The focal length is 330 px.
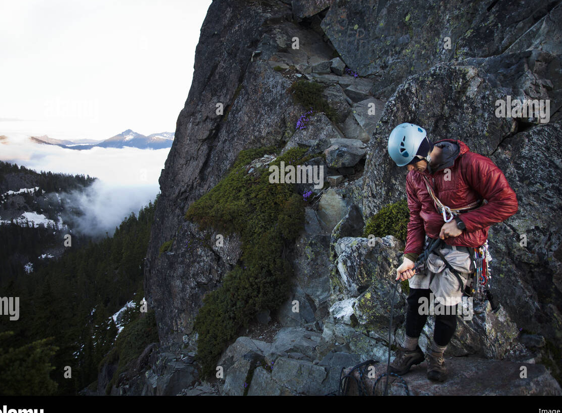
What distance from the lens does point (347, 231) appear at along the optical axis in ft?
32.1

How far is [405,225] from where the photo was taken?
25.1ft

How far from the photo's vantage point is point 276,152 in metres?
17.2

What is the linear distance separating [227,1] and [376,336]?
23980 millimetres

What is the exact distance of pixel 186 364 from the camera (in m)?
13.4

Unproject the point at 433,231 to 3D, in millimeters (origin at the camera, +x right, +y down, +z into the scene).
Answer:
(2227, 364, 4696)

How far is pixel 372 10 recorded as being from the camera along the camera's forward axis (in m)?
17.6

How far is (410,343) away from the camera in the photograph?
207 inches

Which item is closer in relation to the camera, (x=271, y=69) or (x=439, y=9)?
(x=439, y=9)

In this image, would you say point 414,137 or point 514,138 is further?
point 514,138

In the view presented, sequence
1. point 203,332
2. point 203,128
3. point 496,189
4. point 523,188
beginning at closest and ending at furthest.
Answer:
point 496,189
point 523,188
point 203,332
point 203,128

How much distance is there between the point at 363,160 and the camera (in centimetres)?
1237

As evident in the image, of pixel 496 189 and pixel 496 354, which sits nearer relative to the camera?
pixel 496 189

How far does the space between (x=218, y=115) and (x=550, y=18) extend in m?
17.7

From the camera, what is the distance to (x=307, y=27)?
21756 mm

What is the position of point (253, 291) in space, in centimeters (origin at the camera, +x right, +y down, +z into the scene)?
(-102, 315, 1236)

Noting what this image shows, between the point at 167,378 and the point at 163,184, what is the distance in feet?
51.9

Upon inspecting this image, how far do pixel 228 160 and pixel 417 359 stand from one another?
54.4 ft

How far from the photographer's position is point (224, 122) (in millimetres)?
21542

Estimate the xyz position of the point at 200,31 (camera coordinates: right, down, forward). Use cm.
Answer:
(-600, -1313, 2461)

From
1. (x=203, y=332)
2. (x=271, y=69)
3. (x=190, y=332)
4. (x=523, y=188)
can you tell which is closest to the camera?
(x=523, y=188)

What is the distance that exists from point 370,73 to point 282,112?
5508mm

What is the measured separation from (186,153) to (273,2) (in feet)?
39.2
